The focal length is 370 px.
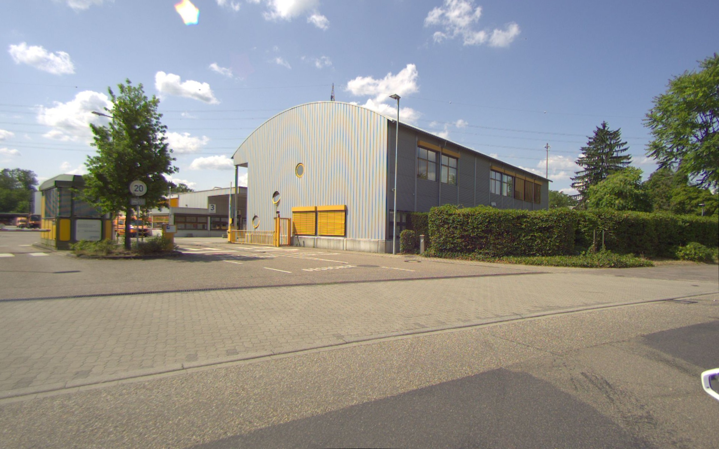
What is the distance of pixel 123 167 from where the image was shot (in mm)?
15996

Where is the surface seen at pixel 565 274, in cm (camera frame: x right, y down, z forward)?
(682, 151, 1237)

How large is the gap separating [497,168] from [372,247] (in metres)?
17.2

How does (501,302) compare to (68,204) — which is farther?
(68,204)

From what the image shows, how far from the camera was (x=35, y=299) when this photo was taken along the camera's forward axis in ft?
22.6

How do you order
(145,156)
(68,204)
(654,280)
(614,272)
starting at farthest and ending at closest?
(68,204), (145,156), (614,272), (654,280)

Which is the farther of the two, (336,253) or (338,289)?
(336,253)

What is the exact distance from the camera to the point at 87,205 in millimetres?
17474

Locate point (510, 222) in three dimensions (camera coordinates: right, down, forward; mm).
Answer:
(6835, -223, 16989)

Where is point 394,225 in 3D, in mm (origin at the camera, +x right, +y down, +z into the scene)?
(1944, -101, 22133)

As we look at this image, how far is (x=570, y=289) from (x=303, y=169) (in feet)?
62.6

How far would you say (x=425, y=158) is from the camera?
945 inches

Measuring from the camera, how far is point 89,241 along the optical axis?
47.5ft

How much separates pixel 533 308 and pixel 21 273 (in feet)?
41.7

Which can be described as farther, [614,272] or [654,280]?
[614,272]

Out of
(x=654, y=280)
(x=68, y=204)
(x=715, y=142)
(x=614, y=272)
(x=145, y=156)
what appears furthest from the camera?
(x=715, y=142)

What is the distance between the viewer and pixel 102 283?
8602mm

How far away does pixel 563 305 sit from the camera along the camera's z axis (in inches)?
306

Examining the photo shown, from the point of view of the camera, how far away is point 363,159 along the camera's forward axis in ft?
70.7

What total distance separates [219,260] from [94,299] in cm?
654

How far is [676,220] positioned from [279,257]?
21364 mm

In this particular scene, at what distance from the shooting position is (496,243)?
16936mm

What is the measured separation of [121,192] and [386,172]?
12.7m
